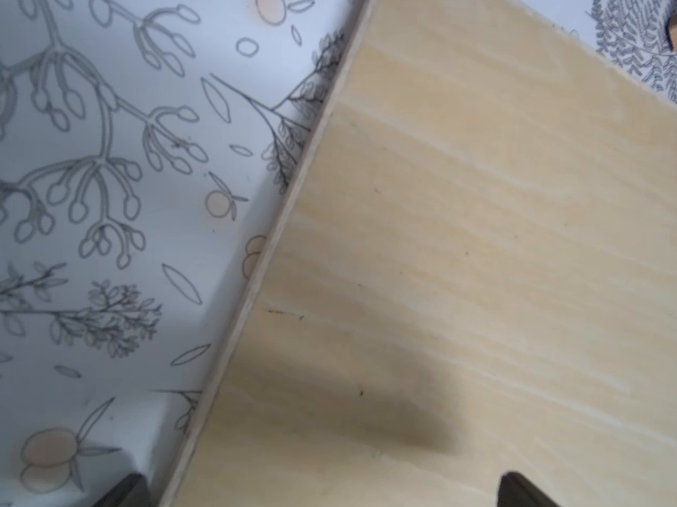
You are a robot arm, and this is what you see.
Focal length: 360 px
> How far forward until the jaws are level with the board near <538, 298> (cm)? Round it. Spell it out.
six centimetres
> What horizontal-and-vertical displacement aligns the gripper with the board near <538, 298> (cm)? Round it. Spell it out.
right by eight centimetres; up by two centimetres
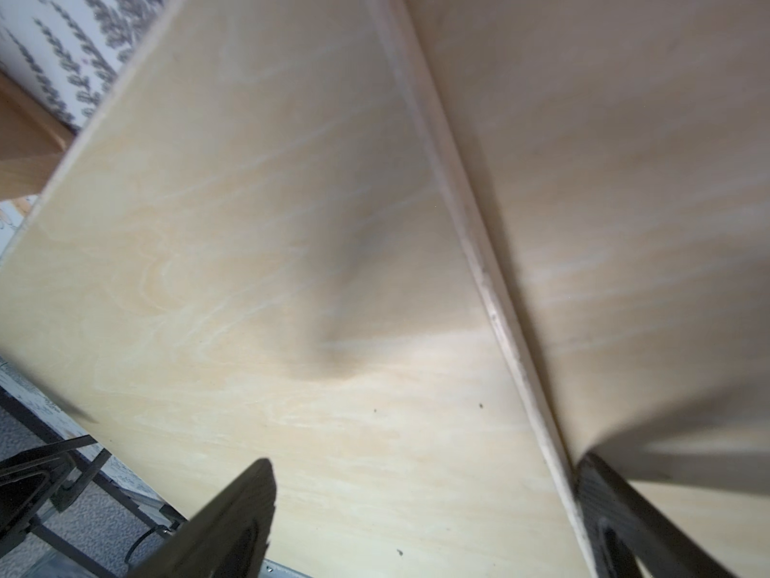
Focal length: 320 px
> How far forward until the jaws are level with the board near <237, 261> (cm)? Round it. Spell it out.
three centimetres
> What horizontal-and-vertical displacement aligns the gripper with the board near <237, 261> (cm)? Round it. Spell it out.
left by six centimetres; up by five centimetres
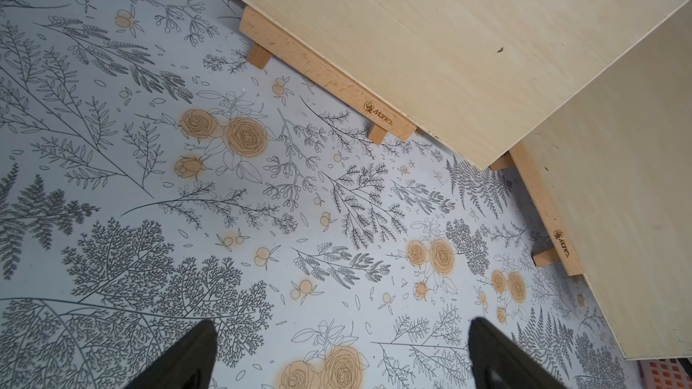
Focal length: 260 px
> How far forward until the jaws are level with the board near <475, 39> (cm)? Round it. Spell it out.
twenty centimetres
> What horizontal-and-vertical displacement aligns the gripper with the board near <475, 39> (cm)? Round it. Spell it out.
right by twelve centimetres; up by nine centimetres
